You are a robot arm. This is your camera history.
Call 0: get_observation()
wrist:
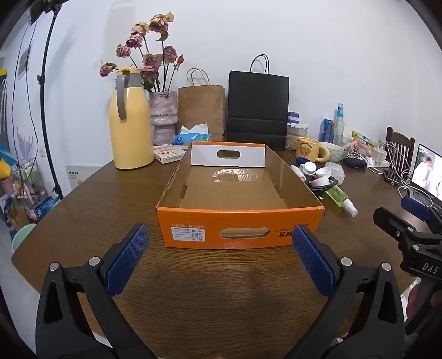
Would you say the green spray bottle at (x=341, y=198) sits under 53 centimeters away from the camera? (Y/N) Y
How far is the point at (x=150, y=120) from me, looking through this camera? The depth of the point at (x=150, y=120) is 49.4 centimeters.
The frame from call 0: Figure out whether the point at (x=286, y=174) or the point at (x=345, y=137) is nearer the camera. Between the point at (x=345, y=137) and the point at (x=286, y=174), the one that comes first in depth is the point at (x=286, y=174).
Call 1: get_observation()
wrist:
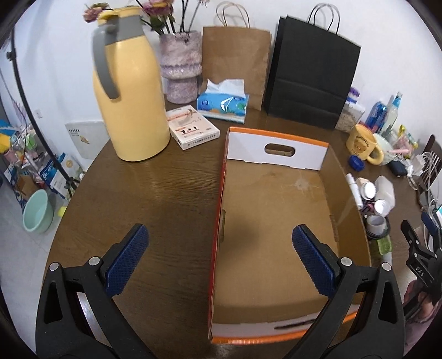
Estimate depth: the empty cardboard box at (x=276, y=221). The z-distance from the camera to the empty cardboard box at (x=276, y=221) is 26.9 centimeters.
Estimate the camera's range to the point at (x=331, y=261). The point at (x=331, y=261) lies at roughly 6.2 centimeters from the camera.
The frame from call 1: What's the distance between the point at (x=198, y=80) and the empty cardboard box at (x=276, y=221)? The actual distance between the point at (x=198, y=80) and the empty cardboard box at (x=276, y=221) is close to 49.8 centimeters.
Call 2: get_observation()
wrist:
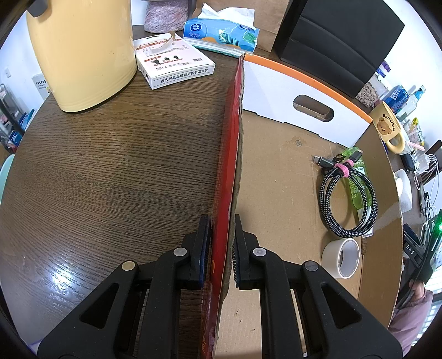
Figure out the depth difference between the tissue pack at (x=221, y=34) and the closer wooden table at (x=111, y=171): How much farther the tissue pack at (x=221, y=34) is than the wooden table at (x=111, y=171) from the camera: 7.7 centimeters.
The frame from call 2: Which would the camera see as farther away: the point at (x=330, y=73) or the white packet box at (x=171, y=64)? Out of the point at (x=330, y=73) and the white packet box at (x=171, y=64), the one further from the camera is the point at (x=330, y=73).
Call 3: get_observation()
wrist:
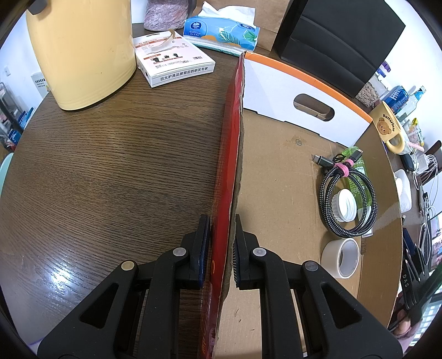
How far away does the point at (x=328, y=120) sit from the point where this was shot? Measured from the camera, the point at (x=328, y=120) is 19.2 centimeters away.
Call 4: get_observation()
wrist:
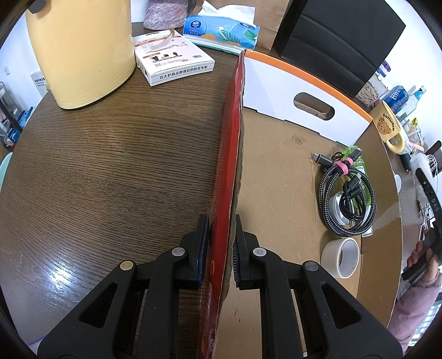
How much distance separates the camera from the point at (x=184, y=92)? From the lens, the point at (x=184, y=92) is about 19.1 centimeters away.
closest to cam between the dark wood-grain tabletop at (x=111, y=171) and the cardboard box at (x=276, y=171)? Depth-wise, of the dark wood-grain tabletop at (x=111, y=171) and the cardboard box at (x=276, y=171), the nearer is the dark wood-grain tabletop.
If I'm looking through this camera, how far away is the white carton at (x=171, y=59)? The white carton at (x=171, y=59) appears at a camera distance of 18.5 centimeters.
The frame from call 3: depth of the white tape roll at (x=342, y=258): The camera depth at the white tape roll at (x=342, y=258) is 14.6 centimeters.
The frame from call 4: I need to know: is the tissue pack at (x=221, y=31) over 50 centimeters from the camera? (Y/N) N
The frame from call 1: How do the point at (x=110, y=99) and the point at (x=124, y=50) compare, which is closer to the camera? Of the point at (x=110, y=99) and the point at (x=124, y=50), the one in front from the camera's view is the point at (x=124, y=50).
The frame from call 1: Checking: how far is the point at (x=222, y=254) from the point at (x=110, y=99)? The distance from the point at (x=222, y=254) to the point at (x=110, y=99) is 30.5 centimeters.
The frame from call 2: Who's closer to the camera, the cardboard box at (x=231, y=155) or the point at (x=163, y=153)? Comparing how far the cardboard box at (x=231, y=155) and the point at (x=163, y=153) are from the camera, the nearer is the cardboard box at (x=231, y=155).
